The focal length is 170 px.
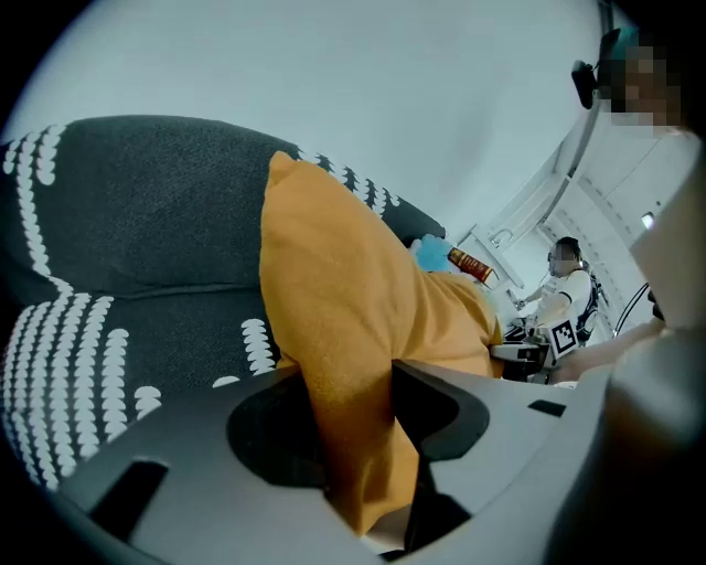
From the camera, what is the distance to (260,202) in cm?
25.4

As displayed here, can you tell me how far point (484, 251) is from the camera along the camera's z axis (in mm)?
1007

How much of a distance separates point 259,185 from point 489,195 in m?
1.17

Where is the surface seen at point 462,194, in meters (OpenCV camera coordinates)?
(0.529, -0.421, 0.680)

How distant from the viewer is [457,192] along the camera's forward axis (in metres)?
0.65

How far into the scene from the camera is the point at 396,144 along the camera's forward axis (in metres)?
0.37

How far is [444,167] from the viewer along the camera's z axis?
497mm

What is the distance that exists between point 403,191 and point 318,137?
1.125 ft

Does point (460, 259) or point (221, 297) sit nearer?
point (221, 297)

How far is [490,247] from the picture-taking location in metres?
0.98

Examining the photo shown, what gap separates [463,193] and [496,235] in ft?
3.46

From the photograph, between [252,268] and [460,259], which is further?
[460,259]

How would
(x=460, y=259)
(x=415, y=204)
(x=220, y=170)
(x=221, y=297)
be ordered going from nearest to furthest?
(x=220, y=170)
(x=221, y=297)
(x=460, y=259)
(x=415, y=204)

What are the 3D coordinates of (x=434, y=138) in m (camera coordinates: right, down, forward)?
(0.240, -0.431, 0.384)

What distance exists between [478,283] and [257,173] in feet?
2.04

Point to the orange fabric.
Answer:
(343, 320)

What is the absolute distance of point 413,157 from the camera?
0.42m

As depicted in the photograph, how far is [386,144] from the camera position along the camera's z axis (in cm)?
36.0
